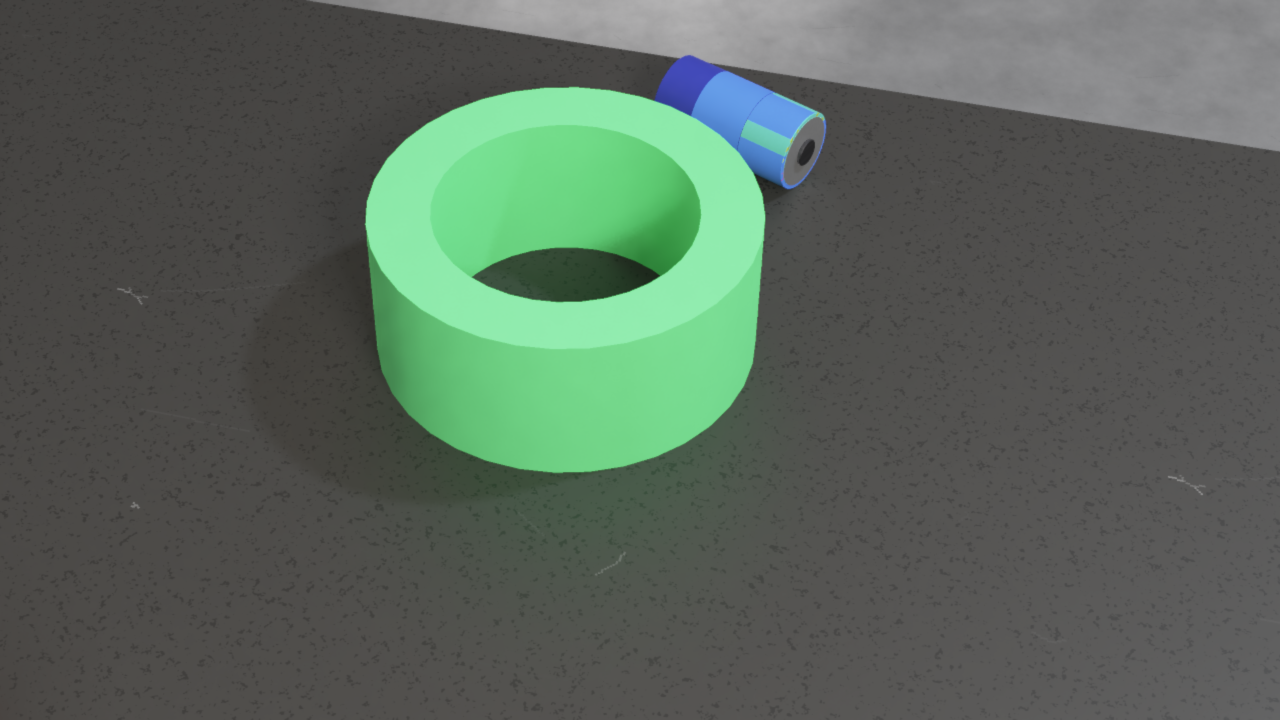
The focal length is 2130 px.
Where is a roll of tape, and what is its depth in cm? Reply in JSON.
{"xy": [565, 354], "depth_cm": 55.9}
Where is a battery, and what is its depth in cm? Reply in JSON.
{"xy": [747, 119], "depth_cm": 66.8}
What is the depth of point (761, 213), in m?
0.60
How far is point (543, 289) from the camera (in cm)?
64.4
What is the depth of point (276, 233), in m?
0.66
